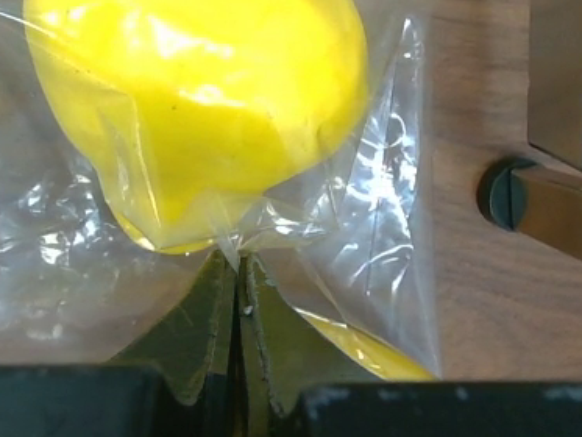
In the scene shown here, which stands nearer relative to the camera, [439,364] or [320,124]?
[320,124]

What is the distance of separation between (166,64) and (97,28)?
0.016 metres

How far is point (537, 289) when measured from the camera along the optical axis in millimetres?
217

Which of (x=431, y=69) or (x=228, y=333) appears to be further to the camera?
(x=431, y=69)

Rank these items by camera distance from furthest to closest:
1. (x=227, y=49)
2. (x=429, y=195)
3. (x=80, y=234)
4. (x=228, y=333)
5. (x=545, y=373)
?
(x=545, y=373)
(x=429, y=195)
(x=80, y=234)
(x=227, y=49)
(x=228, y=333)

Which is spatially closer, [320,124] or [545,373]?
[320,124]

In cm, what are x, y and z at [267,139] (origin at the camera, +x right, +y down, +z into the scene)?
(-0.5, -1.7, 13.2)

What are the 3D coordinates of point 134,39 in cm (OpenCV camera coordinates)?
(-3.2, -3.7, 12.2)

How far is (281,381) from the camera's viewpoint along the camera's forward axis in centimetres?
7.4

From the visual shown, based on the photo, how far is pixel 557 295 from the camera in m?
0.219

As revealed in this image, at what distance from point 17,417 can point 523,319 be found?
21.1cm

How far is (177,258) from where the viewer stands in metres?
0.182

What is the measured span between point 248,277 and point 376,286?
3.37 inches

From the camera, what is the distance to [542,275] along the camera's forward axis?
0.709 feet

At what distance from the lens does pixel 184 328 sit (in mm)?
94

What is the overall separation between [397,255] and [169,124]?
3.83 inches

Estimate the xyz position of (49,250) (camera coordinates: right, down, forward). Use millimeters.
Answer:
(-71, 9, 176)

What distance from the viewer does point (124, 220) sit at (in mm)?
146

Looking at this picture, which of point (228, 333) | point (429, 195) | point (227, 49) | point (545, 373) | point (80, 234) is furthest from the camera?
point (545, 373)

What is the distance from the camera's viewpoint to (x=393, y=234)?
0.648 feet

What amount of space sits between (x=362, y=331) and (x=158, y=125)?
0.343 feet

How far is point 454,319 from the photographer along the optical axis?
213mm

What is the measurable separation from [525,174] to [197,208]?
0.106 metres
